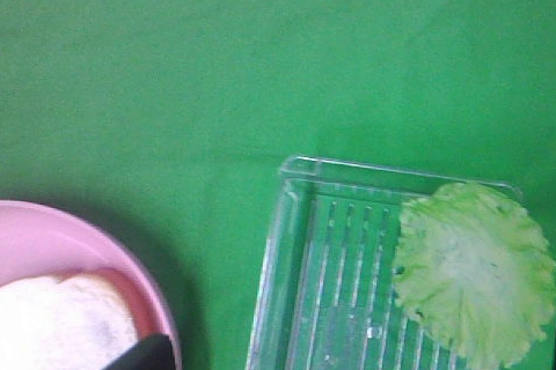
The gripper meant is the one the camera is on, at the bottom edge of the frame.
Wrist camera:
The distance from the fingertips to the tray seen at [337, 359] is 24.4 cm.
